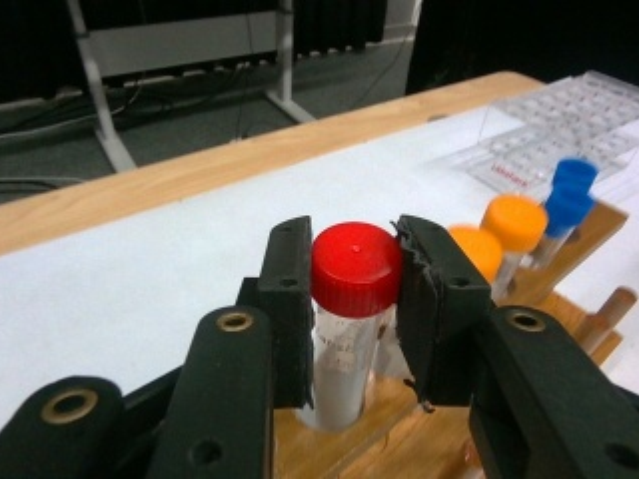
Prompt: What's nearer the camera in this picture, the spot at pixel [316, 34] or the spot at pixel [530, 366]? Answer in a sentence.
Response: The spot at pixel [530, 366] is closest.

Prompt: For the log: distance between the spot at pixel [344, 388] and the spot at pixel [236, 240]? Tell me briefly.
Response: 227 millimeters

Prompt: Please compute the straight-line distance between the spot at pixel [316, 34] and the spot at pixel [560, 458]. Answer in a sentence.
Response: My estimate is 2608 millimeters.

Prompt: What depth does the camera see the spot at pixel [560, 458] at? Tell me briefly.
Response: Maybe 49 millimeters.

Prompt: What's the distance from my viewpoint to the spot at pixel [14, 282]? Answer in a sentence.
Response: It's 276 millimeters away.

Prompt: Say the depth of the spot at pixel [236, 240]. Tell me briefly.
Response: Roughly 322 millimeters.

